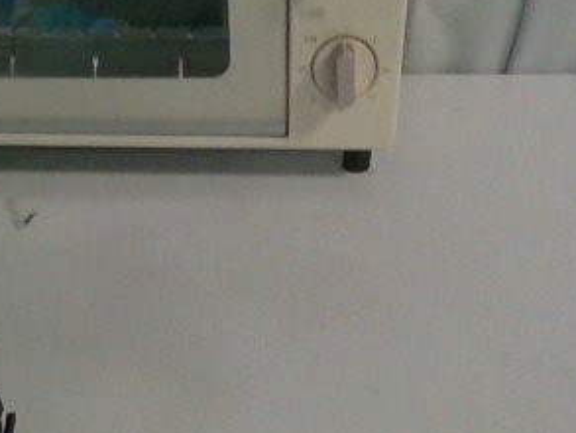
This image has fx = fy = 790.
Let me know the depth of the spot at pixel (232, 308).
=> 43.6 centimetres
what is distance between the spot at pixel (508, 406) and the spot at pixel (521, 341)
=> 5.1 centimetres
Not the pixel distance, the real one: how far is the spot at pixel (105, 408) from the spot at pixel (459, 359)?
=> 18.2 centimetres
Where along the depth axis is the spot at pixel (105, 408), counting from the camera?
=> 37.9 centimetres
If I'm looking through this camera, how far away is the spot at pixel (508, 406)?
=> 38.8 centimetres
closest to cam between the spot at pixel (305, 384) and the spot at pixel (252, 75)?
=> the spot at pixel (305, 384)
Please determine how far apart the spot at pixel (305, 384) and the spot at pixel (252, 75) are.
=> 19.4 centimetres
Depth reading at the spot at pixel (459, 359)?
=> 41.2 centimetres
